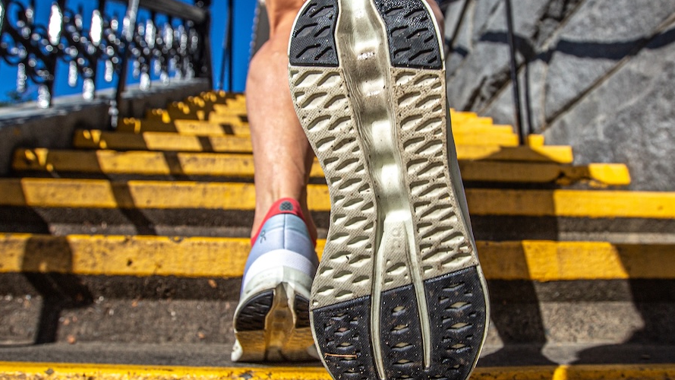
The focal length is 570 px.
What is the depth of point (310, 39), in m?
0.409
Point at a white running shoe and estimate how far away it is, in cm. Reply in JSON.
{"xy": [387, 198], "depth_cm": 40.8}
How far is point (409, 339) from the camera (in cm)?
38.5
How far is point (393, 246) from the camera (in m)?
0.395
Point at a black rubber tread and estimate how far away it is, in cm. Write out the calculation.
Location: (405, 342)
Edges: (328, 365), (485, 318)
Size in pixels = sqrt((485 - 328)^2 + (365 - 318)^2) = 164 px
Actual size: about 11.1 cm
Depth = focal length * actual size / size in pixels = 570 * 11.1 / 164 = 38.6 cm
